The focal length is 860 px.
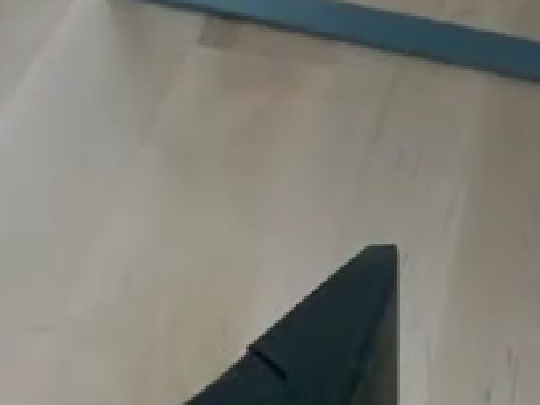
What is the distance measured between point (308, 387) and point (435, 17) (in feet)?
0.686

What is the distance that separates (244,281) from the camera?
8.43 inches

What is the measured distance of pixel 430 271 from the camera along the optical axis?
0.209 meters

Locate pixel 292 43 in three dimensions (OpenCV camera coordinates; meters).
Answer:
(0.007, -0.048, 0.259)

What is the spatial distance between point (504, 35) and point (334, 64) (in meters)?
0.052

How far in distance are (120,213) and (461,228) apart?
0.088 metres

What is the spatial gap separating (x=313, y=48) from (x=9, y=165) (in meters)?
0.091

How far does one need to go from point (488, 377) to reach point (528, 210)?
0.047m

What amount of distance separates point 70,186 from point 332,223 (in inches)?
2.78

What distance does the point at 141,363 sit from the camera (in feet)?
0.674

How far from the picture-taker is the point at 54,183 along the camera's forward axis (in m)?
0.238

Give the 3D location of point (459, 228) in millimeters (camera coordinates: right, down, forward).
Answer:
(48, 7, 215)

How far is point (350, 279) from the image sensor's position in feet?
0.310

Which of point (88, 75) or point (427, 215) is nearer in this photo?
point (427, 215)

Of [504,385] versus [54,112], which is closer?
[504,385]

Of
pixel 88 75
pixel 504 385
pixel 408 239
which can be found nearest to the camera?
pixel 504 385

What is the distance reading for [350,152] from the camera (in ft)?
0.764

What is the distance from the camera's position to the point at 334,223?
0.221 metres

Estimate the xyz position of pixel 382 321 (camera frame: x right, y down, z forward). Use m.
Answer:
(0.011, 0.011, 0.083)

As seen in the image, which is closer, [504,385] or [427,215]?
[504,385]

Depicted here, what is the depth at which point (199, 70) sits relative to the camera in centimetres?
25.6

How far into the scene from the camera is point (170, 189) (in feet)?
0.764

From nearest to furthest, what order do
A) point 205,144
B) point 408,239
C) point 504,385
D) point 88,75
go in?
1. point 504,385
2. point 408,239
3. point 205,144
4. point 88,75
